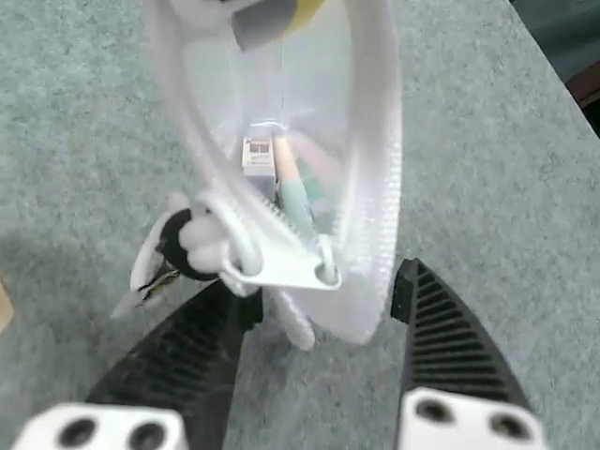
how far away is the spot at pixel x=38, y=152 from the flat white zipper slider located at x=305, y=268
21.1 cm.

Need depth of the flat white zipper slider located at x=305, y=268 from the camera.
12.6 cm.

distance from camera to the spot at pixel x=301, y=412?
26.2 cm.

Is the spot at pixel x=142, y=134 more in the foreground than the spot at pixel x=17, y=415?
No.

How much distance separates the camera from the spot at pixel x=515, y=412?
7.5 cm.

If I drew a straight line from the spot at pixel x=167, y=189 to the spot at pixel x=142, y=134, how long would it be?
4.1 cm.

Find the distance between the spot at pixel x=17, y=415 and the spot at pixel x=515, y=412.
24.2 cm.

